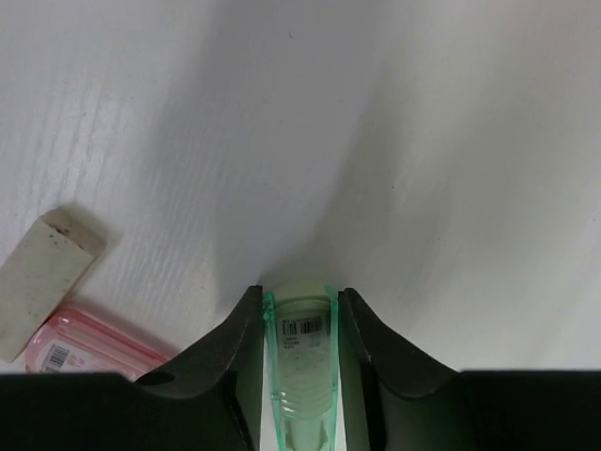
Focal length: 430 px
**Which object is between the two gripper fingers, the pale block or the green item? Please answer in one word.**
Green

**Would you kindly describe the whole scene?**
A black gripper reaches in from the bottom of the view, with a mint-green item bearing a barcode between its fingers. To the left, a pale rectangular block and a translucent pink item with a barcode label lie on a plain, light surface. The rest of the surface is empty, with soft shadows across it.

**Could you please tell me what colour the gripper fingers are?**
The gripper fingers are black.

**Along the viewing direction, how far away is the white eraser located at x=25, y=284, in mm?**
The z-distance from the camera to the white eraser located at x=25, y=284 is 141 millimeters.

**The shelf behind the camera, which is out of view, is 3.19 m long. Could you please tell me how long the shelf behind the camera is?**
3.19 m long

